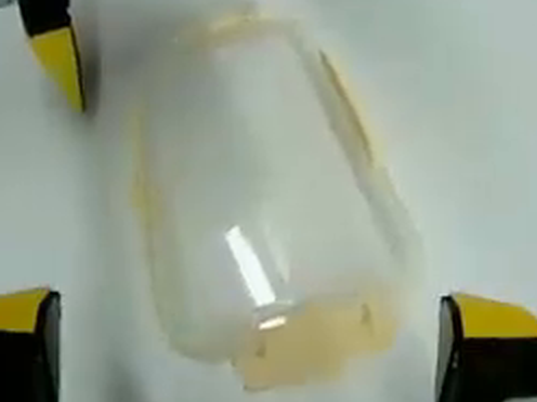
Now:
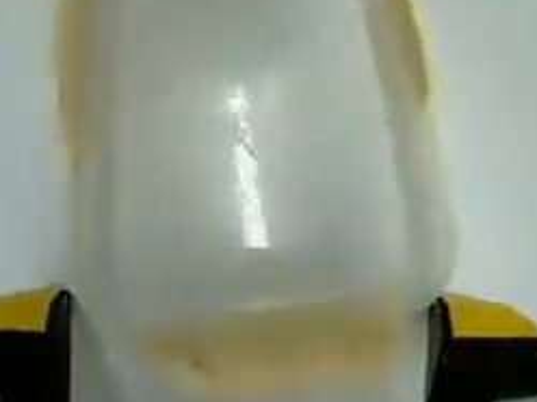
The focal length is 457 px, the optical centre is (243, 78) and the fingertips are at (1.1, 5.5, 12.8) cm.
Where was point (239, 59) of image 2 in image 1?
[239, 171]
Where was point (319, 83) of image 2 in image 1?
[301, 172]
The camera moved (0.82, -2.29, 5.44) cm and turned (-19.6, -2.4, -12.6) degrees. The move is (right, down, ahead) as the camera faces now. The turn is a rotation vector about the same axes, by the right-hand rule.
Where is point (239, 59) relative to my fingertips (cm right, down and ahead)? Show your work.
In image 1: (239, 171)
Lens distortion: small
Corrected for the turn = (239, 171) rotated by (19.6, 2.4, 12.6) degrees = (255, 13)
Parallax in y = 13 - 59 = -46 px
Pixels from centre = 13 - 78 = -65 px
Depth = (focal length * move down - pixels from centre * move ahead) / parallax = (457 * (-2.29) - (-65) * 5.44) / (-46) = (-1046.53 - (-353.6)) / (-46) = -692.93 / (-46) = 15.1 cm
Right of the camera = (x - centre x) * depth / focal length = (239 - 243) * 15.1 / 457 = -0.1 cm
Down from the camera = (y - centre y) * depth / focal length = (59 - 78) * 15.1 / 457 = -0.6 cm
Offset = (right, down, depth) - fingertips = (-0.1, -0.6, 15.1) - (1.1, 5.5, 12.8) = (-1.2, -6.1, 2.3) cm
Would the fingertips close on that exact spot? no
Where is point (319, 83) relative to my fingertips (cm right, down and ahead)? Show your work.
In image 1: (301, 172)
Lens distortion: small
Corrected for the turn = (301, 172) rotated by (19.6, 2.4, 12.6) degrees = (315, 28)
Parallax in y = 28 - 83 = -55 px
Pixels from centre = 28 - 78 = -50 px
Depth = (focal length * move down - pixels from centre * move ahead) / parallax = (457 * (-2.29) - (-50) * 5.44) / (-55) = (-1046.53 - (-272)) / (-55) = -774.53 / (-55) = 14.1 cm
Right of the camera = (x - centre x) * depth / focal length = (319 - 243) * 14.1 / 457 = 2.3 cm
Down from the camera = (y - centre y) * depth / focal length = (83 - 78) * 14.1 / 457 = 0.2 cm
Offset = (right, down, depth) - fingertips = (2.3, 0.2, 14.1) - (1.1, 5.5, 12.8) = (1.2, -5.3, 1.3) cm
Would the fingertips close on that exact spot? no
